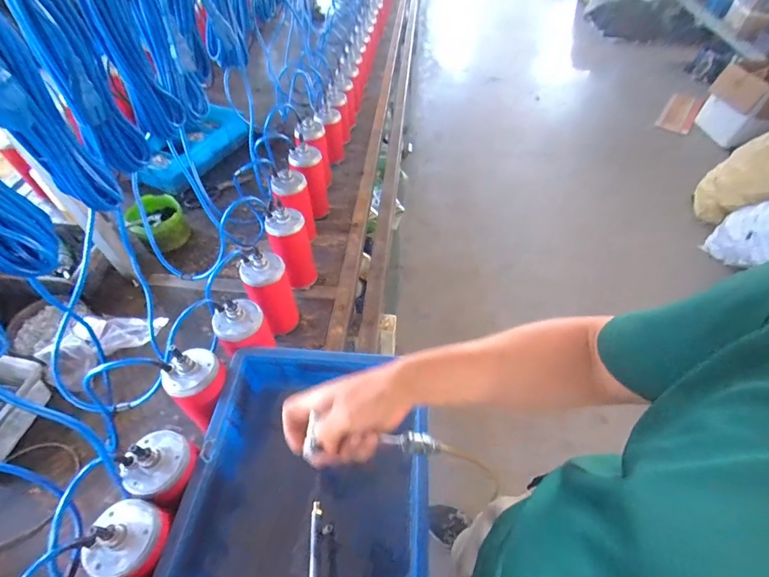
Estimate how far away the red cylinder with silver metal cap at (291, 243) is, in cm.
78.7
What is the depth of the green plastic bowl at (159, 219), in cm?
90.1
